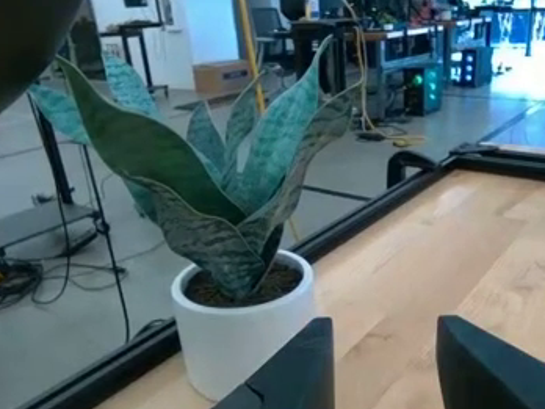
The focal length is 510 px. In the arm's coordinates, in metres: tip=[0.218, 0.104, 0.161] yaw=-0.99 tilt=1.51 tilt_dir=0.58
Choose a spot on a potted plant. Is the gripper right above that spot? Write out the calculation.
Potted plant: at (224, 201)
Spot straight below the gripper: below the picture
Gap right in the picture ≈ -0.073 m
Gap up in the picture ≈ 0.182 m
Picture right, in the arm's axes = (cos(yaw), sin(yaw)) = (cos(-0.99), sin(-0.99)) = (0.549, -0.836)
Picture up, in the arm's axes = (-sin(yaw), cos(yaw)) = (0.836, 0.549)
Move = gap right · picture right + gap up · picture up = -0.073 · (0.549, -0.836) + 0.182 · (0.836, 0.549) = (0.112, 0.161) m
Target = tip + move = (0.218, 0.104) + (0.112, 0.161) = (0.330, 0.265) m
Length of the move = √(0.112² + 0.161²) = 0.196 m
Lined up (within 0.02 m)? 0.196 ≥ 0.02, so no
